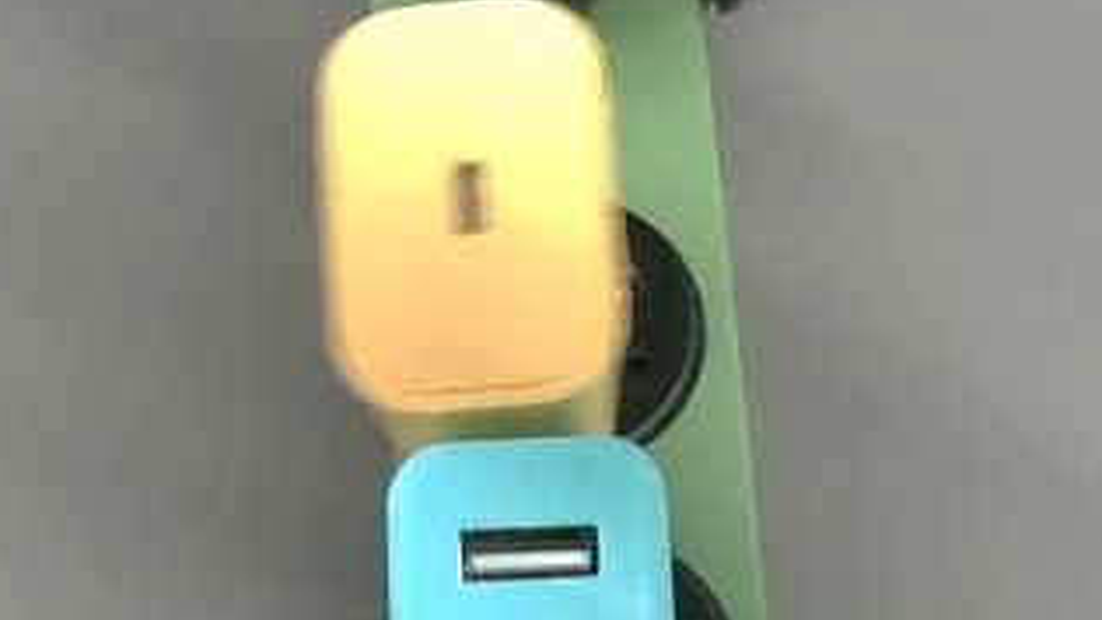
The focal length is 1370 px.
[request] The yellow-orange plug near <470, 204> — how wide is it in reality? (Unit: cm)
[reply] 3
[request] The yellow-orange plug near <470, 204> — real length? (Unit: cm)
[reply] 4
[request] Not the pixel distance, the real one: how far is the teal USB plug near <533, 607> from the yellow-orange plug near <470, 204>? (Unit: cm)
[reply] 4
